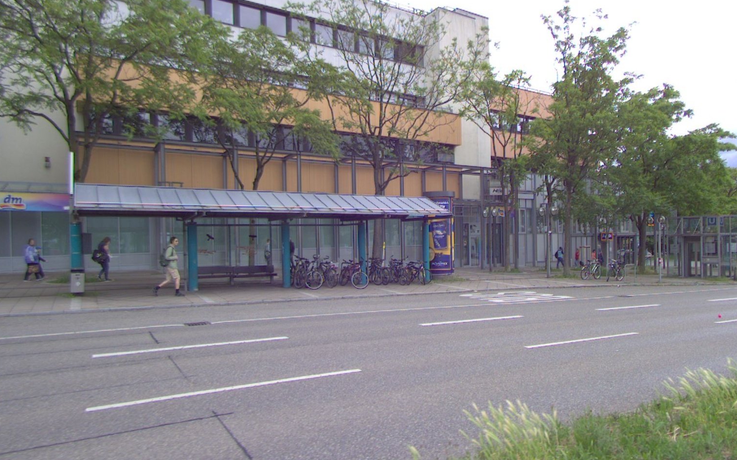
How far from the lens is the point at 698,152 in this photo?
99.8 ft

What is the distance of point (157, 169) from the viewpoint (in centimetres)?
2506

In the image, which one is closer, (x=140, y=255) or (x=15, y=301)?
(x=15, y=301)

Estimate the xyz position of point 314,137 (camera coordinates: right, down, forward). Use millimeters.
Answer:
(-2314, -3843, 20862)

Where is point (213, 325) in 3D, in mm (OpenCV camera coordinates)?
(-3157, 1884, 9953)

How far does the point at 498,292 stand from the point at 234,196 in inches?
392

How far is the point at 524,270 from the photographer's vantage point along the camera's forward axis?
28157 mm

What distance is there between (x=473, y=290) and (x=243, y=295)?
8.29m

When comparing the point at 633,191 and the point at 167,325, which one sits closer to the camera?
the point at 167,325

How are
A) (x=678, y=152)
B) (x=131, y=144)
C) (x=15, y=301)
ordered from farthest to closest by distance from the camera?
(x=678, y=152) > (x=131, y=144) > (x=15, y=301)

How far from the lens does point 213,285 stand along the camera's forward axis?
56.1ft

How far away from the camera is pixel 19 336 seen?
8.86 m

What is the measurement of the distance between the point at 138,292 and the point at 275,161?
14.3 metres

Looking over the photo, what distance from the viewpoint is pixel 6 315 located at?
1133 cm

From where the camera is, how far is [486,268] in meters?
28.8

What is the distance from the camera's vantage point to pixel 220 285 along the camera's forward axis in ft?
56.3

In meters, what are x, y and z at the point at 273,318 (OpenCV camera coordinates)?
(-2.14, 1.93, 10.88)

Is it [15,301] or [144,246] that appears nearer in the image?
[15,301]

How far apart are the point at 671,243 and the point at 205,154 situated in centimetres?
2688

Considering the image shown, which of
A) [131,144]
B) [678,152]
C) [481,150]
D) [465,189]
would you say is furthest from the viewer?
[481,150]

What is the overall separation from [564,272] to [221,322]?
70.0ft

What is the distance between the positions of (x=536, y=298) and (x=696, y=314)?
503 cm

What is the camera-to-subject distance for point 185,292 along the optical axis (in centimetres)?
1517
